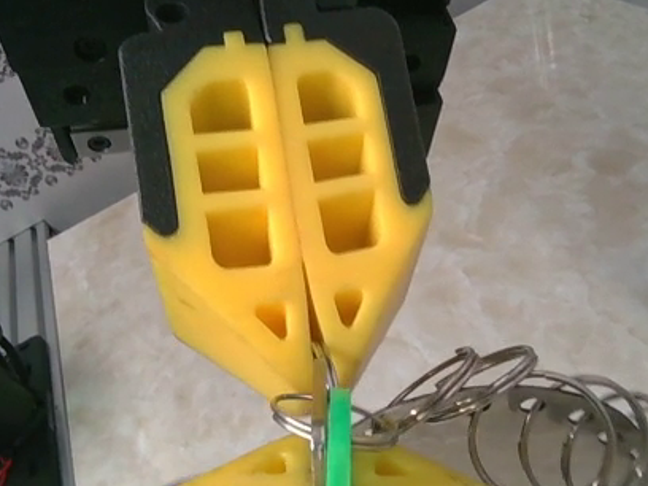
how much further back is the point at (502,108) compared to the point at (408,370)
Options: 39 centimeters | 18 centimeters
18 centimeters

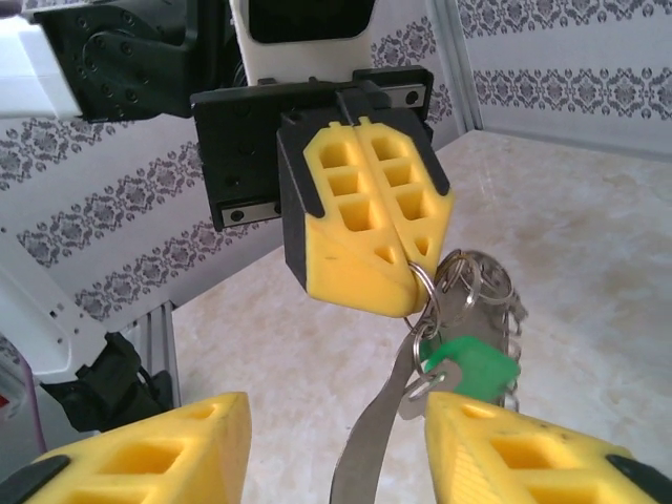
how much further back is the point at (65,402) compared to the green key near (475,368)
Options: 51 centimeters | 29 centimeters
29 centimeters

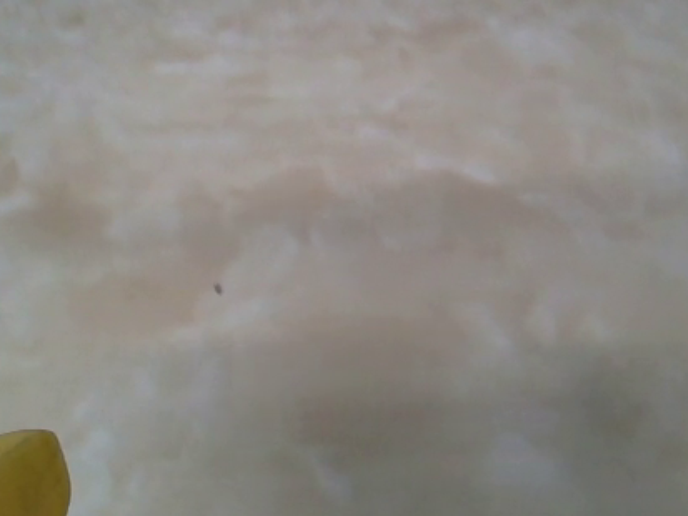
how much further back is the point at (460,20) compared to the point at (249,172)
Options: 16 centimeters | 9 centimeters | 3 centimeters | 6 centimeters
6 centimeters

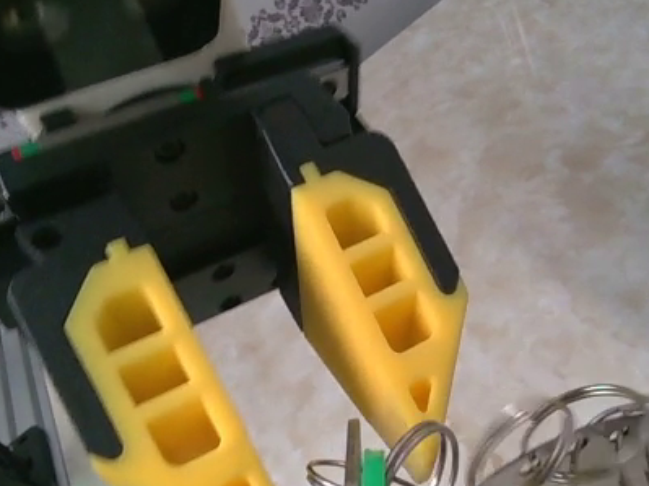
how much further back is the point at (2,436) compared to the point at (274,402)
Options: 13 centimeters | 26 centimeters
13 centimeters

